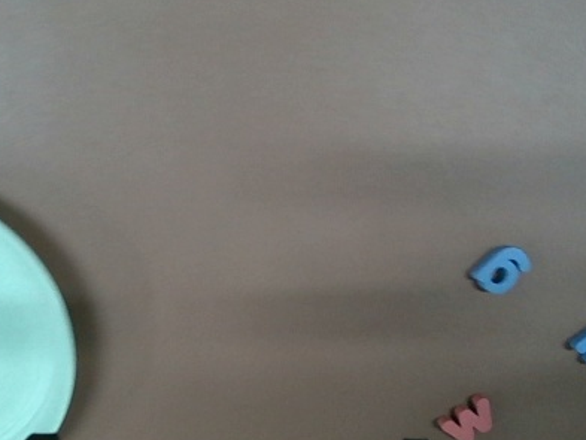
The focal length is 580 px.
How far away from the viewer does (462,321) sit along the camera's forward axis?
1.251 ft

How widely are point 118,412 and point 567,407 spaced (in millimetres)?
307

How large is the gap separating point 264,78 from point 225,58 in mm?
24

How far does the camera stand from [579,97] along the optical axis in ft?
1.201

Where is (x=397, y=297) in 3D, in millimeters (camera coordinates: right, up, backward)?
(66, -50, -371)

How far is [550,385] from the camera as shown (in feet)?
1.311

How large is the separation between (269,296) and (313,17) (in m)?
0.167

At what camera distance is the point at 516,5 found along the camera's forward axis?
0.350 metres

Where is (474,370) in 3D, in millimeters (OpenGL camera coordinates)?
(122, -102, -389)

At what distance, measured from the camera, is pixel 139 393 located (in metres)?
0.357

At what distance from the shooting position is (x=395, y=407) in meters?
0.385

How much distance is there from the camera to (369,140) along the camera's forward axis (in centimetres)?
35.2

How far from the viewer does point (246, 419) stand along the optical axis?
1.216 feet

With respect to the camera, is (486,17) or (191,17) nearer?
(191,17)

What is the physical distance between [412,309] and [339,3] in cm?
19.2

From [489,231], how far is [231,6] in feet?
0.685

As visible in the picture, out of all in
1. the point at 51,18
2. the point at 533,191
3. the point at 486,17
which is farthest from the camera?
the point at 533,191

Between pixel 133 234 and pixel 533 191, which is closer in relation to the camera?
pixel 133 234

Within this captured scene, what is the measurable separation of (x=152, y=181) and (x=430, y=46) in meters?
0.181

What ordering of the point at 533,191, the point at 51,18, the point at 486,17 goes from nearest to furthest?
1. the point at 51,18
2. the point at 486,17
3. the point at 533,191

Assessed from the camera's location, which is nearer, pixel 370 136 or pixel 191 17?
pixel 191 17

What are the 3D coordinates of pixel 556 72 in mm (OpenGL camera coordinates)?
(160, 89, -361)

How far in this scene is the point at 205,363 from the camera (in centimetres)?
36.0
